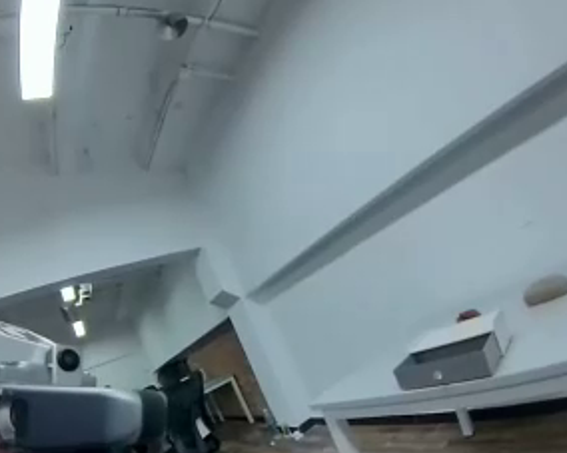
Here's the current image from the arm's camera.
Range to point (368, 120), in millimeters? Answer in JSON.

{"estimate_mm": 1543}

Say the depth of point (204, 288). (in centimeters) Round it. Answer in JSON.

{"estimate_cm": 271}

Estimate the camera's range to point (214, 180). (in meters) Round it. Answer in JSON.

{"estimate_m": 2.63}

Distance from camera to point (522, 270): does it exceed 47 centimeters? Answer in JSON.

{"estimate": true}

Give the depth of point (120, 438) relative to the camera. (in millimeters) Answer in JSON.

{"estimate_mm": 96}

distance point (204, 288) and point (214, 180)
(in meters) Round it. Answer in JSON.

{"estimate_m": 0.98}

